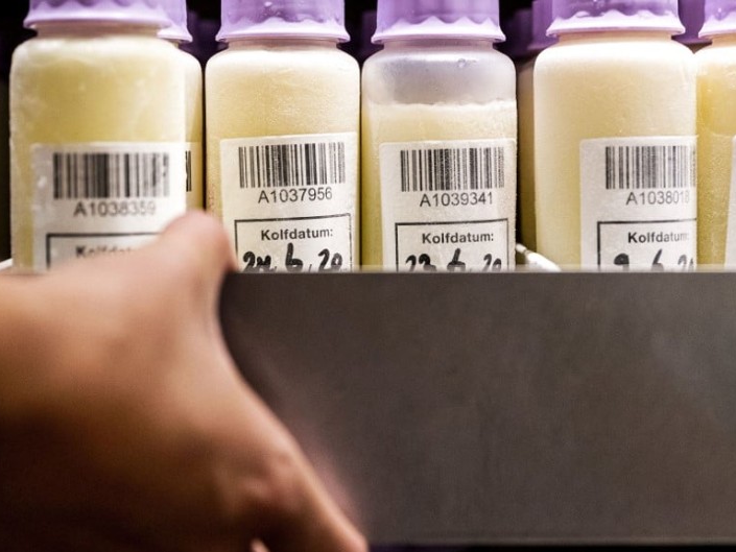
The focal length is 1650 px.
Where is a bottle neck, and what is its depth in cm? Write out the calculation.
Position in the image: (94, 29)
Edges: (34, 29), (159, 30)
Size in the image = √((159 − 34)² + (30 − 29)²) = 125 px
Actual size ≈ 4.1 cm
Distance = focal length × actual size ÷ size in the image = 1650 × 4.1 ÷ 125 = 54.1 cm
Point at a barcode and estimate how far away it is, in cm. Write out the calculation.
Position in the image: (111, 175)
Edges: (54, 175), (169, 175)
Size in the image = 169 − 54 = 115 px
Actual size ≈ 3.7 cm
Distance = focal length × actual size ÷ size in the image = 1650 × 3.7 ÷ 115 = 53.1 cm
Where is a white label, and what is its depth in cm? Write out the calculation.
Position in the image: (103, 197)
Edges: (34, 221), (185, 169)
Size in the image = √((185 − 34)² + (221 − 169)²) = 160 px
Actual size ≈ 5.1 cm
Distance = focal length × actual size ÷ size in the image = 1650 × 5.1 ÷ 160 = 52.6 cm
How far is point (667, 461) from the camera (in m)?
0.518
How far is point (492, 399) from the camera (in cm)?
51.0
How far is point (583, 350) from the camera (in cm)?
51.1
